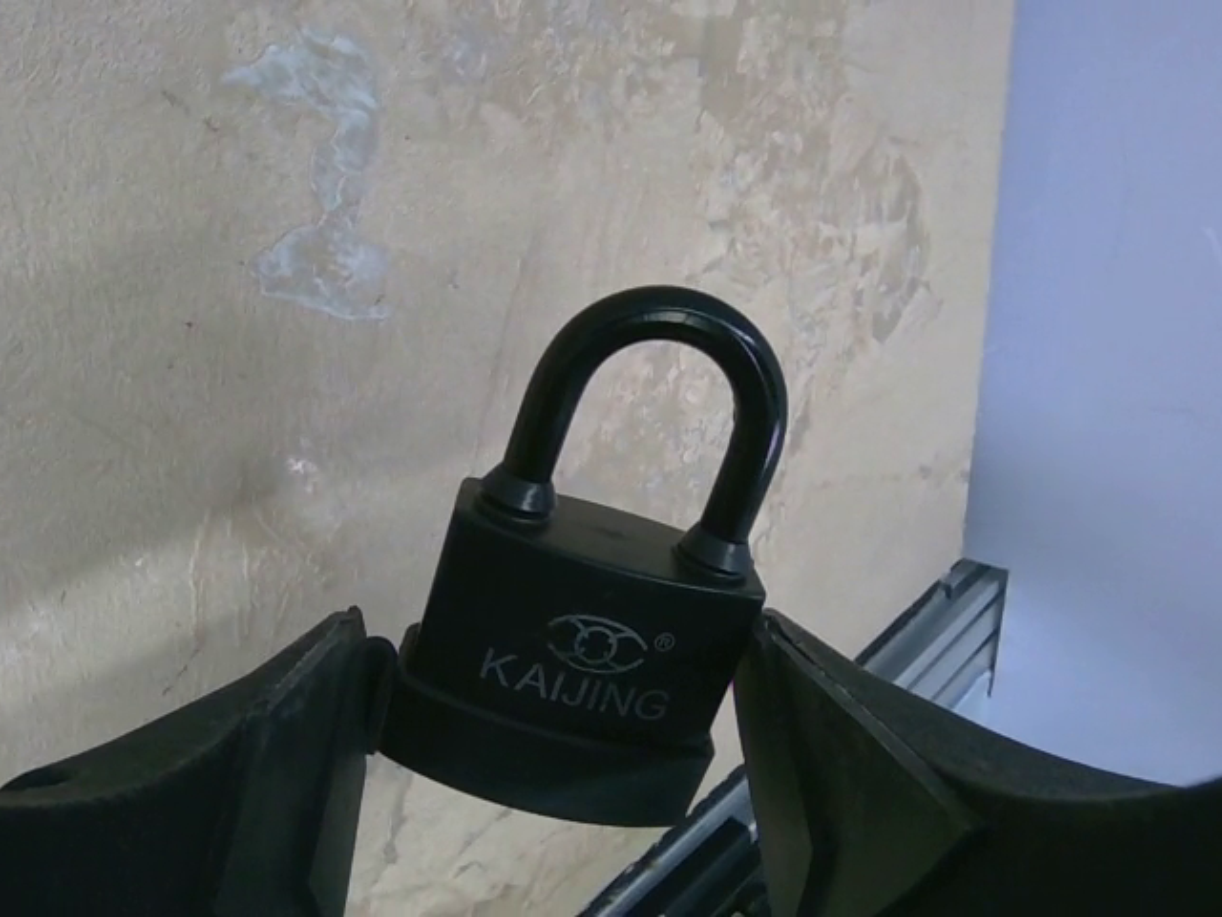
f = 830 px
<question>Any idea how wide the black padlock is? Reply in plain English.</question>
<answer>Roughly 5.1 centimeters.</answer>
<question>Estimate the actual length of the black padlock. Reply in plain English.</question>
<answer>I'd say 8.6 centimeters.</answer>
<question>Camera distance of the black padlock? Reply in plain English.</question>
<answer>13.1 centimeters from the camera.</answer>
